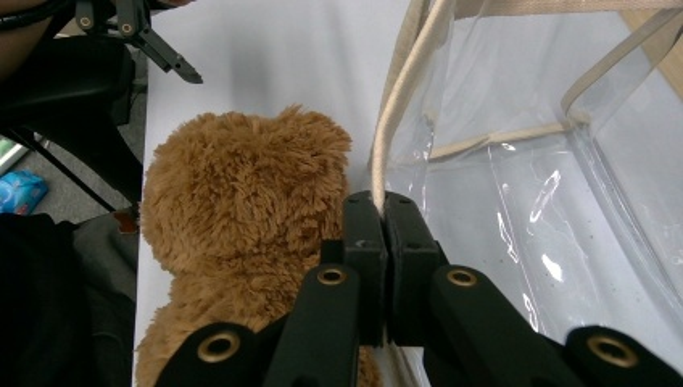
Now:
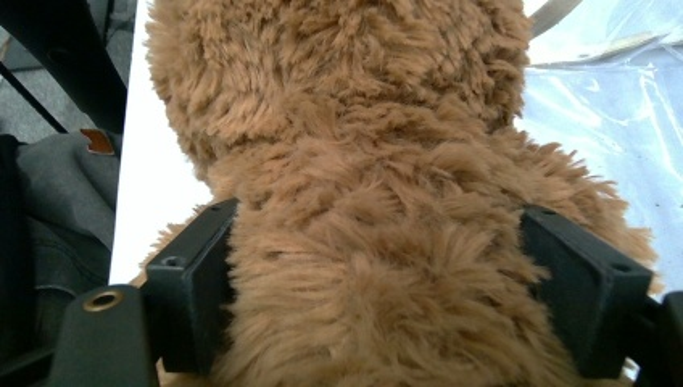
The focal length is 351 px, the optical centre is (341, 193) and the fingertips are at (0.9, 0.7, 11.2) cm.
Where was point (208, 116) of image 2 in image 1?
[169, 259]
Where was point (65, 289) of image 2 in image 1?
[110, 334]
